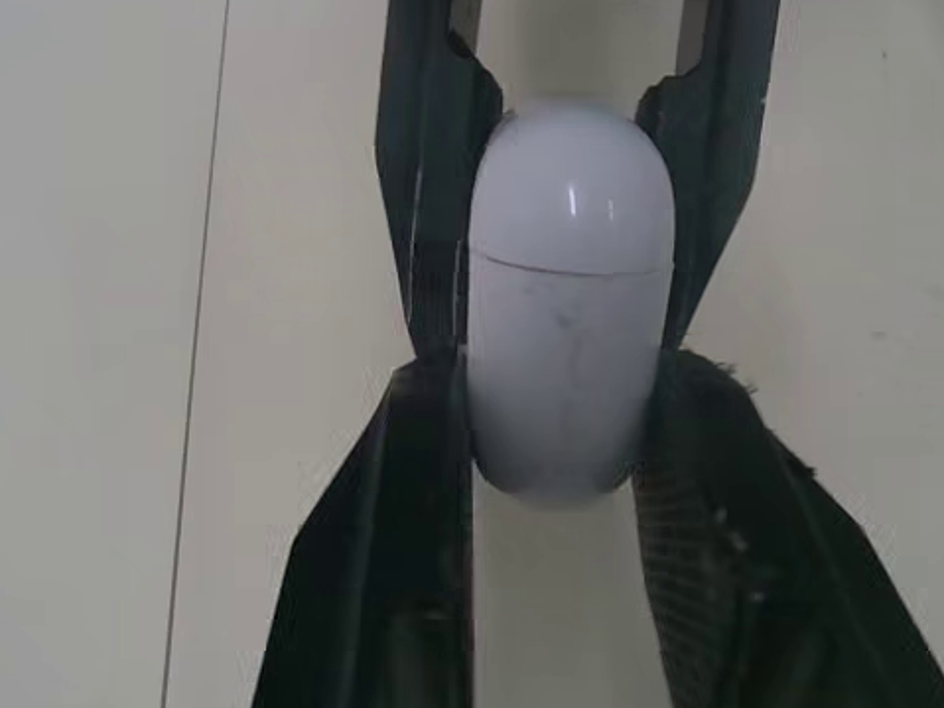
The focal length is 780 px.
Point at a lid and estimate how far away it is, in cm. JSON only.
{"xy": [570, 180], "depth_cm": 7.5}
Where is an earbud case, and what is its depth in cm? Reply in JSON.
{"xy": [566, 304], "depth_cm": 7.5}
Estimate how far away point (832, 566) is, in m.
0.06
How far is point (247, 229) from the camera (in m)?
0.28
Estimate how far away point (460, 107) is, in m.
0.10
